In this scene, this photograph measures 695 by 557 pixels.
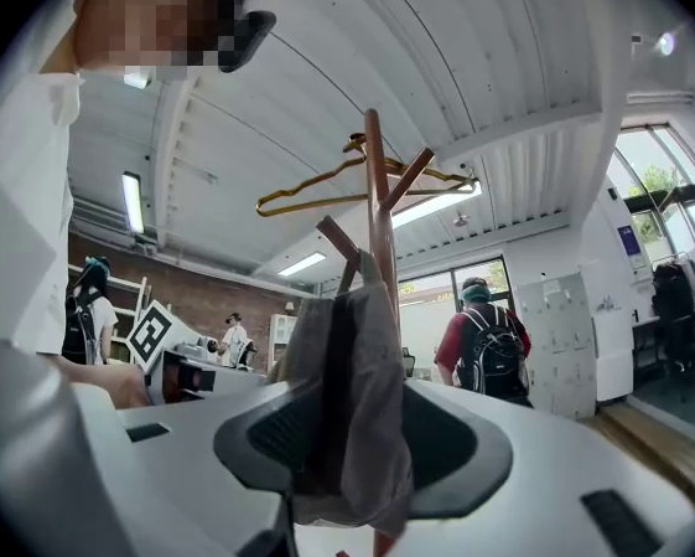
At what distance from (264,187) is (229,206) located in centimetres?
67.0

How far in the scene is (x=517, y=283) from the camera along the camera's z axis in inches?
90.12

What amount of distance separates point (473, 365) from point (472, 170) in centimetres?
195.3

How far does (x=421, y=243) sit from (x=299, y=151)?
8.005ft

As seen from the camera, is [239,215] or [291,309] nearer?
[239,215]

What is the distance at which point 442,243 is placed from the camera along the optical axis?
3.103 m

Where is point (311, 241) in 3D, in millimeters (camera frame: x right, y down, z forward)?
(-600, -620, 3097)

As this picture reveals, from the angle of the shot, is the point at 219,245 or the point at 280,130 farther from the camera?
the point at 219,245

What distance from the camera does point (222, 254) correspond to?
3523mm

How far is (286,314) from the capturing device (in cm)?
471.0

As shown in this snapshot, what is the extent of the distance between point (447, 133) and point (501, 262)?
244.8 centimetres

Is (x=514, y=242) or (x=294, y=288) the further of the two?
(x=294, y=288)

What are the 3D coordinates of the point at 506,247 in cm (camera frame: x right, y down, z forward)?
(260.8, -55.5, 249.6)

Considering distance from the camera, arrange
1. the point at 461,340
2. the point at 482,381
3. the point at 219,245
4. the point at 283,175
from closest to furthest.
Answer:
the point at 482,381
the point at 461,340
the point at 283,175
the point at 219,245

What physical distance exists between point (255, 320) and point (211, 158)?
3464 mm

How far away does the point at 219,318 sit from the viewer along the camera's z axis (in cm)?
355.5

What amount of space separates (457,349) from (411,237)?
7.869 feet

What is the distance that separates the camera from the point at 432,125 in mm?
1284

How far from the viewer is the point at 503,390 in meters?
0.700

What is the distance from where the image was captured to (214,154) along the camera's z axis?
1530 mm

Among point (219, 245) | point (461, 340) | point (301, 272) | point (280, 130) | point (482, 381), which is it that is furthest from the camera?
point (301, 272)

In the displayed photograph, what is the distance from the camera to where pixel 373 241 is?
23.0 cm

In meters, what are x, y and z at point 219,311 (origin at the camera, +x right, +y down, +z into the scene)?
(-2.734, 0.678, 3.592)
